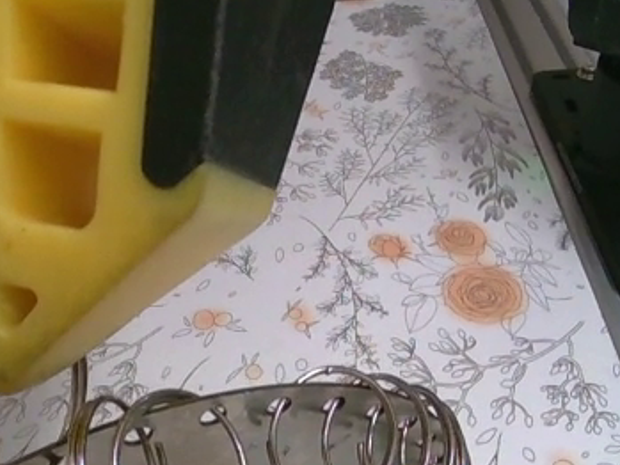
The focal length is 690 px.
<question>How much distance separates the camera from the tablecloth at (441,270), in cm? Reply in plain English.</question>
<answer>The depth is 36.6 centimetres.</answer>
